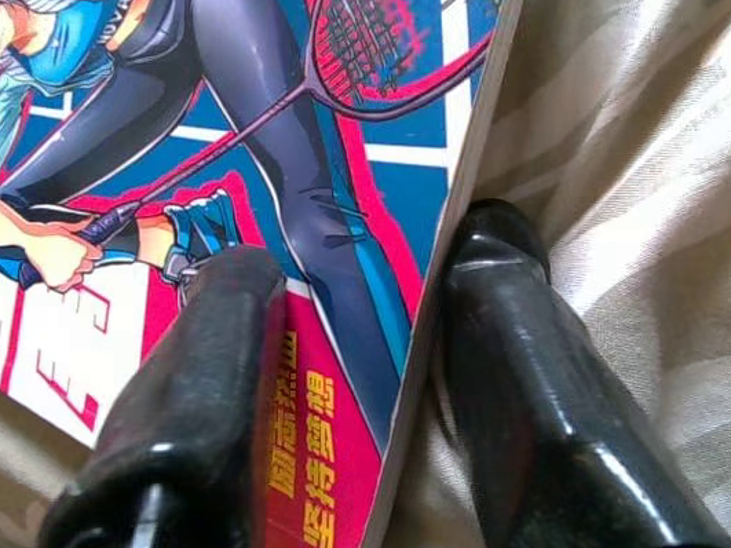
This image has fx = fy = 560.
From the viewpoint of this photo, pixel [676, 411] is 0.088 m away.
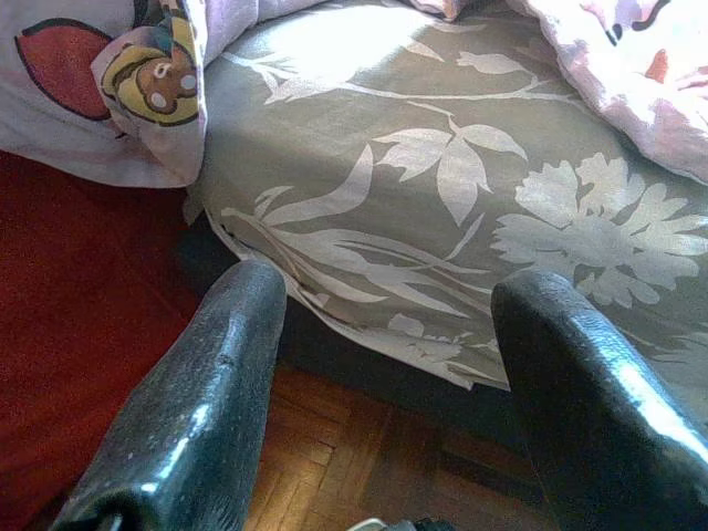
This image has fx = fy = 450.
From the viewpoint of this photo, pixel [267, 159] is 0.307 m away.
